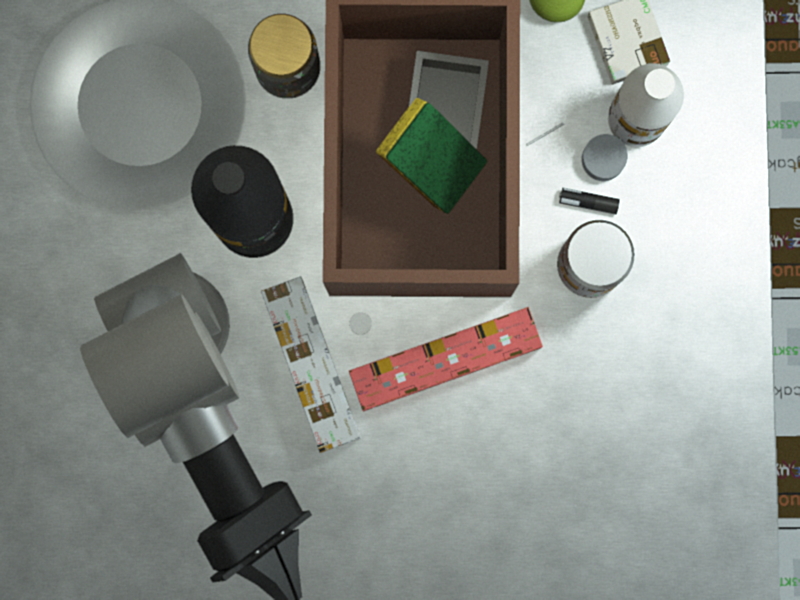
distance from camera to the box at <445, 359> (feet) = 7
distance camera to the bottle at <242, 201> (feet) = 6
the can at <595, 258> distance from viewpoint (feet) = 7
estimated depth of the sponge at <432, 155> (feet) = 7
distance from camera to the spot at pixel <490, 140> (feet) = 7
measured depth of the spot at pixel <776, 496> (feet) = 7
